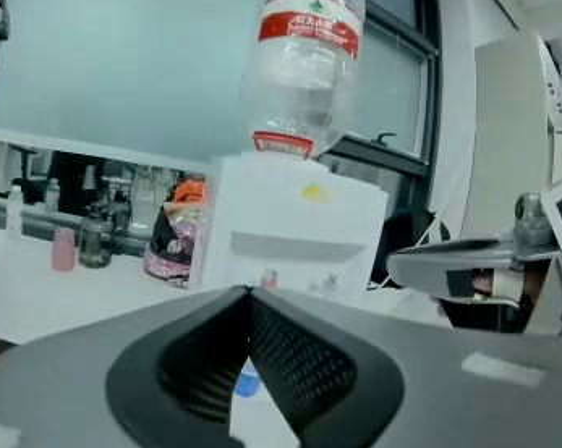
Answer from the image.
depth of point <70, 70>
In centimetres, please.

Approx. 62.5 centimetres.

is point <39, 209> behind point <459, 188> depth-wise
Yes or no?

No.

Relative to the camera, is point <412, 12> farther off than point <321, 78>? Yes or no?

Yes.

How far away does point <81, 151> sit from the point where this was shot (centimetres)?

Approx. 74.0 centimetres.

